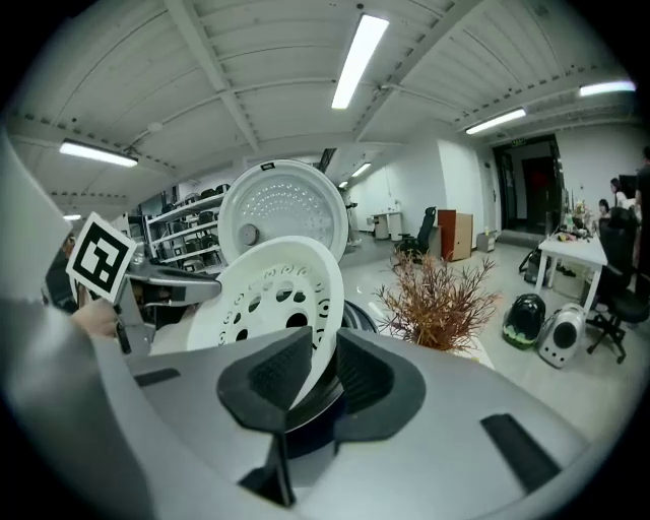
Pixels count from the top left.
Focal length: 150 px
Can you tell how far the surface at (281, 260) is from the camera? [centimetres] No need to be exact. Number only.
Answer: 17
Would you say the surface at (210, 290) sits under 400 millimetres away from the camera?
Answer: Yes
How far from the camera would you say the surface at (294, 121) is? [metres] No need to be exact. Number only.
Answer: 2.07
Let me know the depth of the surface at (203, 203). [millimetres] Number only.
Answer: 2216
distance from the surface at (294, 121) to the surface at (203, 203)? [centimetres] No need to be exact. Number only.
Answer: 210
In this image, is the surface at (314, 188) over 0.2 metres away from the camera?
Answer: Yes
